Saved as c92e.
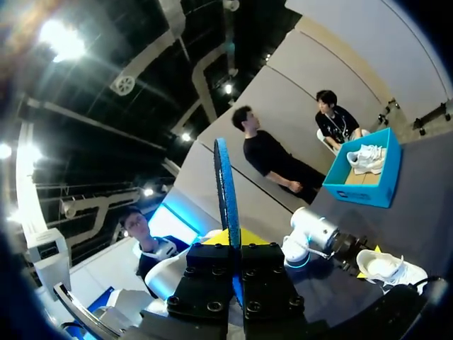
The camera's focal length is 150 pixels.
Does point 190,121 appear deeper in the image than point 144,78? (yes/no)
Yes

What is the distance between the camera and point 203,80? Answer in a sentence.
Along the camera's viewing axis, point 203,80 is 3.98 metres out.

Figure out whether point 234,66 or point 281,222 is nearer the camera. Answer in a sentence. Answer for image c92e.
Checking point 281,222 against point 234,66, the one with less depth is point 281,222.

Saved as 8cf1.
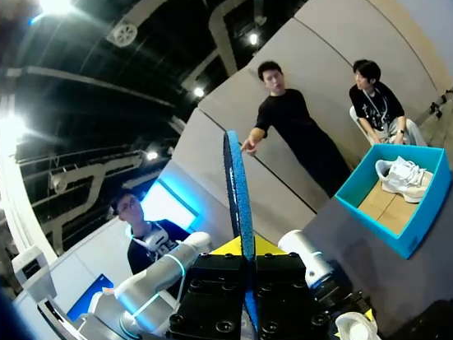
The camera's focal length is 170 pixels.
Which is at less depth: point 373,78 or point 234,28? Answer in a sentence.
Checking point 373,78 against point 234,28, the one with less depth is point 373,78.

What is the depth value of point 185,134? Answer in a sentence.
Point 185,134 has a depth from the camera of 1.78 metres.

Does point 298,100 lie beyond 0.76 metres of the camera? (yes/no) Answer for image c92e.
Yes

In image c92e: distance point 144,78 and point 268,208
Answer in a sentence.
The 3D distance between point 144,78 and point 268,208 comes to 3.79 metres.

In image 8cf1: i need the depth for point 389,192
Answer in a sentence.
The camera is separated from point 389,192 by 0.43 metres.

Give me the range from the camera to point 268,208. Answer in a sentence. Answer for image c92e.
Point 268,208 is at a depth of 1.71 metres.

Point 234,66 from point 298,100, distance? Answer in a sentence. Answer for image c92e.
The real-world distance between point 234,66 and point 298,100 is approximately 3.94 metres.

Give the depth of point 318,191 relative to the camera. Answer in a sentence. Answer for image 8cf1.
The camera sees point 318,191 at a depth of 1.54 metres.

